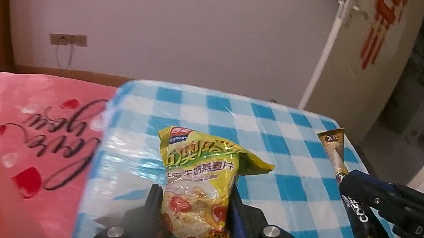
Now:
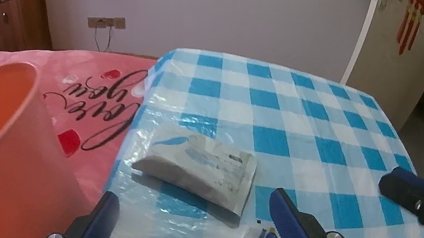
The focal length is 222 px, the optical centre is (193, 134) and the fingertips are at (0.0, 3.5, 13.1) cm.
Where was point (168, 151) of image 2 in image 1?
[128, 206]
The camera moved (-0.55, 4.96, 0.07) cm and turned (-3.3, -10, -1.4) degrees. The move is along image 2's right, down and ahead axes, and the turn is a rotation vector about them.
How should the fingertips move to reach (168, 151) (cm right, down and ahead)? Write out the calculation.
Same point in image 1: (128, 206)
Lens distortion: too large to triangulate
Depth ≈ 25.4 cm
Right of the camera = (x − centre x) × depth ÷ focal length = (168 − 193) × 25.4 ÷ 222 = -2.9 cm
Down from the camera = (y − centre y) × depth ÷ focal length = (151 − 134) × 25.4 ÷ 222 = 1.9 cm
Offset = (right, down, depth) − fingertips = (-2.9, 1.9, 25.4) − (0.0, 3.5, 13.1) = (-2.9, -1.6, 12.3) cm
Is that point where the fingertips would close? no
